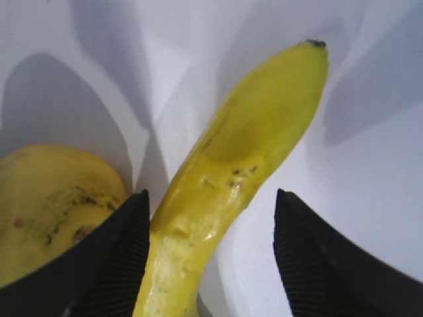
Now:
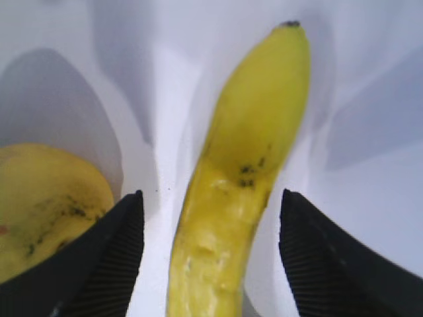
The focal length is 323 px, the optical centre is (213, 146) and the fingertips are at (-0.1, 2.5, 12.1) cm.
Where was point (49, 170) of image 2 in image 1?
[56, 166]
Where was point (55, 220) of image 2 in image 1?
[68, 210]
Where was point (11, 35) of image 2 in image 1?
[10, 46]
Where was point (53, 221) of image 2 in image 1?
[66, 211]
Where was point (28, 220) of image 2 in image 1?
[42, 212]
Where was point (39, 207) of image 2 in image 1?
[51, 199]
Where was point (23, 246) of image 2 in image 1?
[41, 236]
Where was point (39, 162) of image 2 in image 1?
[47, 159]
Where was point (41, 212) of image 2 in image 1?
[54, 204]
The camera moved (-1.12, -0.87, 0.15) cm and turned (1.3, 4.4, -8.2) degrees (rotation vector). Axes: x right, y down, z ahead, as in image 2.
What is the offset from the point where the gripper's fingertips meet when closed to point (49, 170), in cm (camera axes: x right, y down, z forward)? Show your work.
Same point in image 1: (56, 166)
Lens distortion: small
With the camera's turn undone = (56, 166) rotated by (-1.3, -4.4, 8.2) degrees = (22, 149)
Parallax in x = 22 - 49 = -27 px
Pixels from centre = 22 - 213 = -191 px
Depth = (focal length * move right - pixels from centre * move ahead) / parallax = (323 * (-1.12) - (-191) * 0.15) / (-27) = (-361.76 - (-28.65)) / (-27) = -333.11 / (-27) = 12.3 cm
Right of the camera = (x - centre x) * depth / focal length = (49 - 213) * 12.3 / 323 = -6.2 cm
Down from the camera = (y - centre y) * depth / focal length = (170 - 146) * 12.3 / 323 = 0.9 cm
Offset = (right, down, depth) - fingertips = (-6.2, 0.9, 12.3) - (-0.1, 2.5, 12.1) = (-6.1, -1.6, 0.2) cm
Between the fingers? no
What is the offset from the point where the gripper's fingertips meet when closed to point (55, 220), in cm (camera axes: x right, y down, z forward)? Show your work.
Same point in image 1: (68, 210)
Lens distortion: small
With the camera's turn undone = (68, 210) rotated by (-1.3, -4.4, 8.2) degrees = (28, 196)
Parallax in x = 28 - 55 = -27 px
Pixels from centre = 28 - 213 = -185 px
Depth = (focal length * move right - pixels from centre * move ahead) / parallax = (323 * (-1.12) - (-185) * 0.15) / (-27) = (-361.76 - (-27.75)) / (-27) = -334.01 / (-27) = 12.4 cm
Right of the camera = (x - centre x) * depth / focal length = (55 - 213) * 12.4 / 323 = -6.1 cm
Down from the camera = (y - centre y) * depth / focal length = (220 - 146) * 12.4 / 323 = 2.8 cm
Offset = (right, down, depth) - fingertips = (-6.1, 2.8, 12.4) - (-0.1, 2.5, 12.1) = (-6.0, 0.3, 0.3) cm
Between the fingers? no
